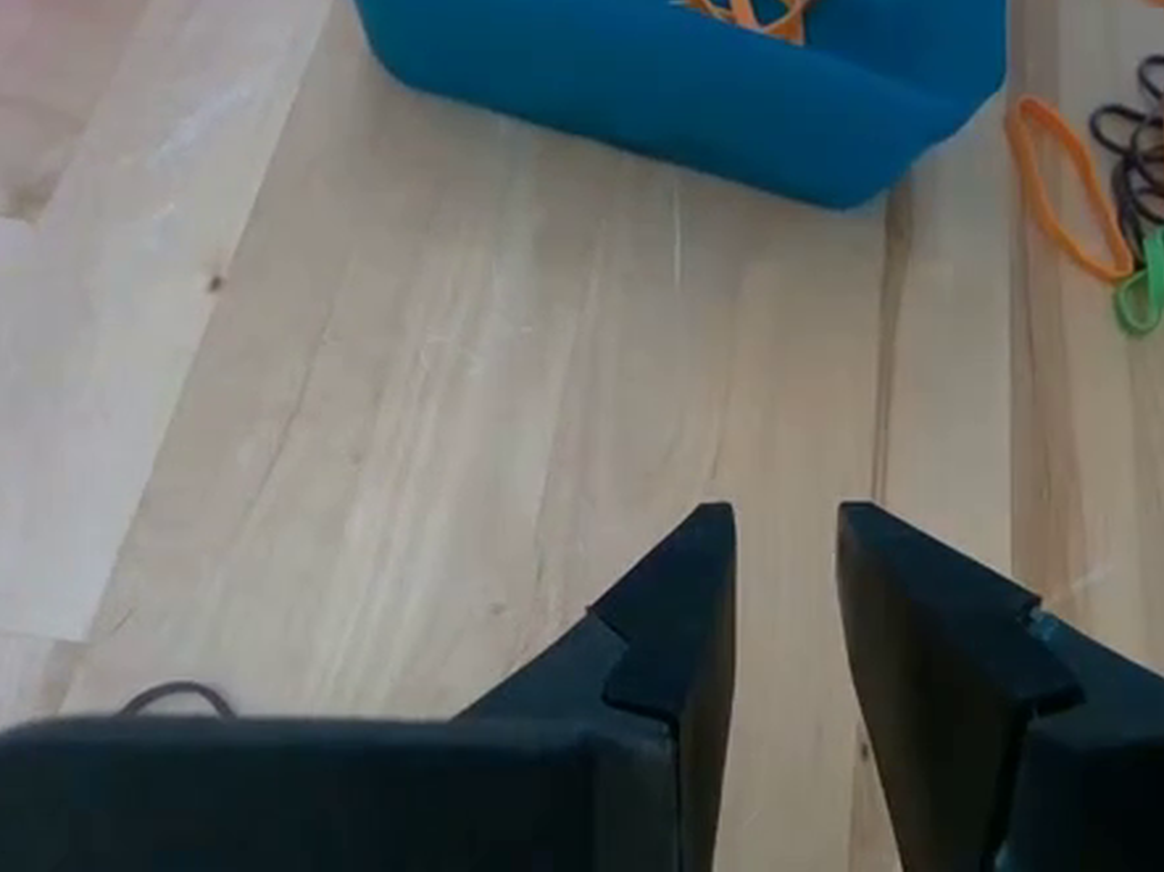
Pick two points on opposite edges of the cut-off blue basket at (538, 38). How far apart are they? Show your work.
Actual span ~ 17.4 cm
Edge pixels: (388, 65), (1002, 65)
Apparent span = 1002 - 388 = 614 px
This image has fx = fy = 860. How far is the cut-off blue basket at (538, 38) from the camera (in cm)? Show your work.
Distance from the camera = focal length * actual span / apparent span = 860 * 17.4 / 614 = 24.4 cm
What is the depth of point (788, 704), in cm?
22.6
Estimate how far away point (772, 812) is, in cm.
21.5
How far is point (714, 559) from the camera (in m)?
0.087
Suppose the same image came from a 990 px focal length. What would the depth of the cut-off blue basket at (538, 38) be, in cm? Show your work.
Distance from the camera = focal length * actual span / apparent span = 990 * 17.4 / 614 = 28.1 cm
